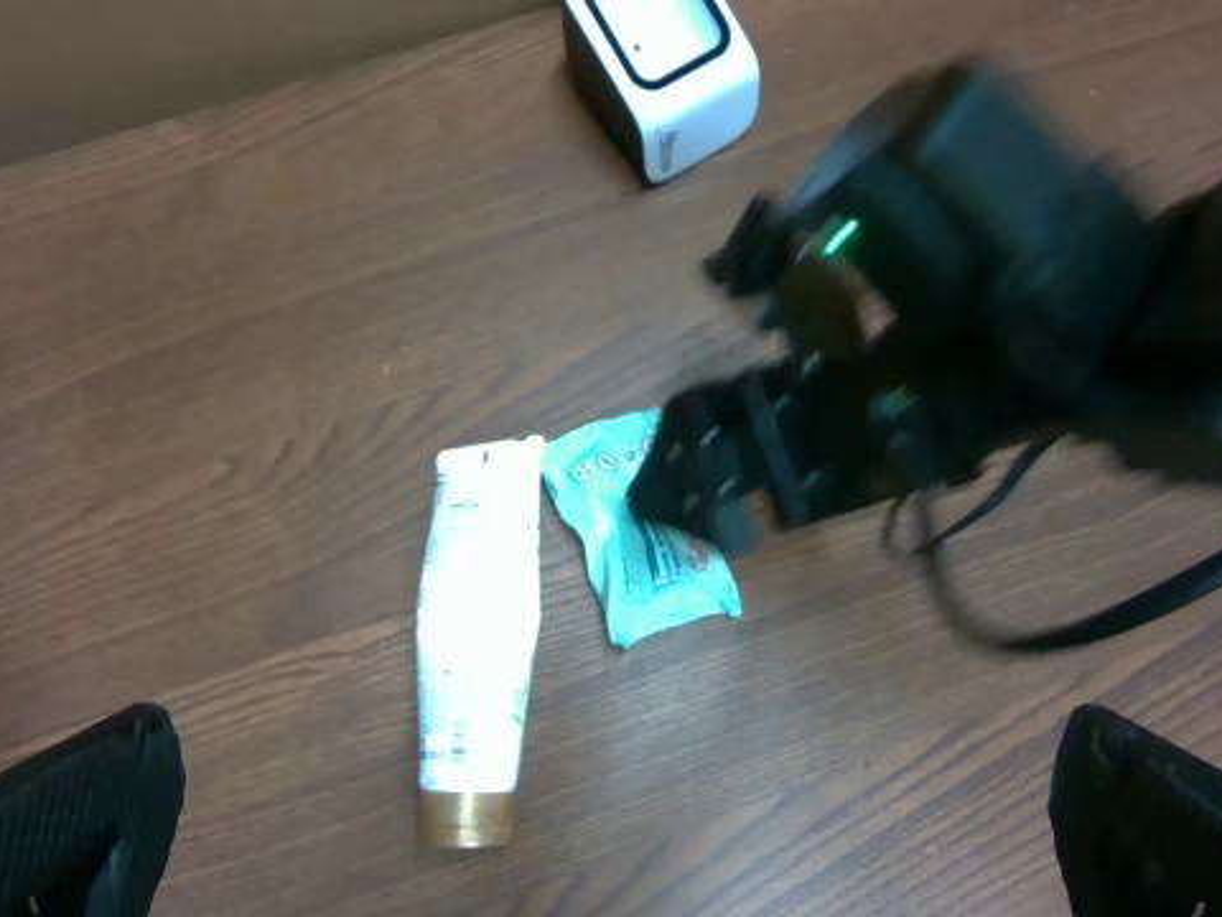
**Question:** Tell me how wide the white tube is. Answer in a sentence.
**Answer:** A grasp on the white tube requires a jaw opening of about 6.2 centimeters.

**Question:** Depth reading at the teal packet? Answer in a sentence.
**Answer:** Relative to the camera, the teal packet sits at a depth of 45.5 centimeters.

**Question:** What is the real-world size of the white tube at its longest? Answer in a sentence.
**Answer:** Measured end to end, the white tube is approximately 21.3 centimeters.

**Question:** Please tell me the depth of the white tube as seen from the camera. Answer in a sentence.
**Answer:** The camera sees the white tube at a depth of 44.7 centimeters.

